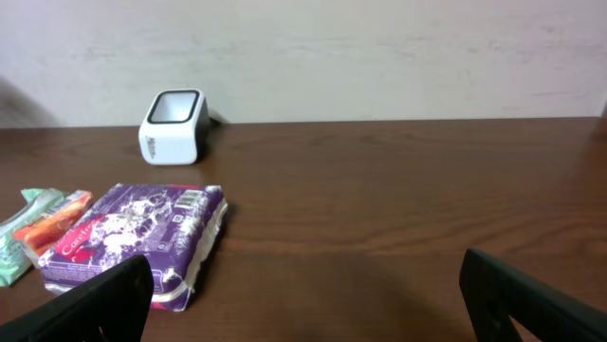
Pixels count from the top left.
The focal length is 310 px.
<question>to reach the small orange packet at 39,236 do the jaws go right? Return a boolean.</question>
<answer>False</answer>
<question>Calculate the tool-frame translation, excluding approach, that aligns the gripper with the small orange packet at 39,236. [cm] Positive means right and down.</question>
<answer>-24.7, 10.4</answer>
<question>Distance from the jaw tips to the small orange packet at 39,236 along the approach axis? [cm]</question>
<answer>16.1</answer>
